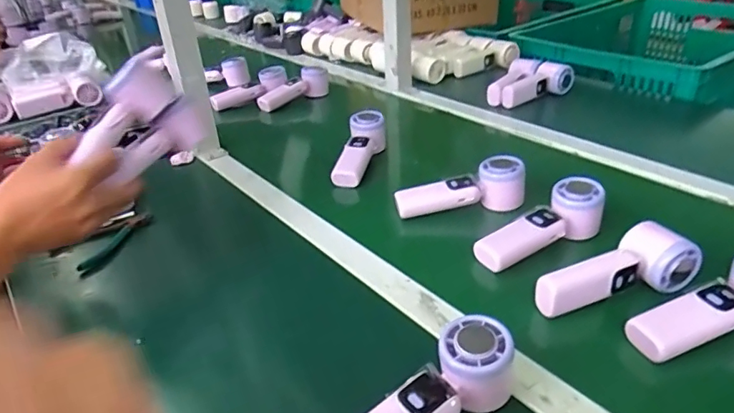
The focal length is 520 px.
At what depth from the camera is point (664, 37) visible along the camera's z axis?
1.632m

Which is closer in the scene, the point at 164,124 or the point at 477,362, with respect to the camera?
the point at 477,362

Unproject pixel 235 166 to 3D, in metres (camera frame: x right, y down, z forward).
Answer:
(-0.216, -0.066, 0.844)

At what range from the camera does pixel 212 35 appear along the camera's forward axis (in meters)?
1.808

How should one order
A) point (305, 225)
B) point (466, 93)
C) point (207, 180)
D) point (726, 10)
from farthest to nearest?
point (726, 10) > point (466, 93) > point (207, 180) > point (305, 225)

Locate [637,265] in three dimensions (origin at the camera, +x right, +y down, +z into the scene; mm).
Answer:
(267, 58, 509)

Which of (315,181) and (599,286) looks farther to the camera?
(315,181)

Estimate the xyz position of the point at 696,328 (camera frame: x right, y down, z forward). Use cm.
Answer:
(28.5, 10.6, 44.6)

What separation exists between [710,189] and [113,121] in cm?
74.5

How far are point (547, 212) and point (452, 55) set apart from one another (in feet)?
2.337

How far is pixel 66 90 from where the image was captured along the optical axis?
110.5 centimetres

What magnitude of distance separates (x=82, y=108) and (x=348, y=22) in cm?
74.7

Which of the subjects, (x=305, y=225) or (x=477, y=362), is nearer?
(x=477, y=362)

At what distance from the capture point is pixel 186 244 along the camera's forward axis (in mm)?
758

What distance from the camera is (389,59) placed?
1.079 metres

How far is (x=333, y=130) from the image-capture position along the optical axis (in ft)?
5.598

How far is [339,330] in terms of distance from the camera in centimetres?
75.5

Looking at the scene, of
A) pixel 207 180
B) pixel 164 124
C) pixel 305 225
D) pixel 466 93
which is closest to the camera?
pixel 164 124

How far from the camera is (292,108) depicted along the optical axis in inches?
43.60

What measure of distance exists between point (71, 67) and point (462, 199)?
1.125m

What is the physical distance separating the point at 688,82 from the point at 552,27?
1.538ft

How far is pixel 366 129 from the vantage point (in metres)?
0.827

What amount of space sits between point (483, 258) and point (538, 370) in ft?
0.488
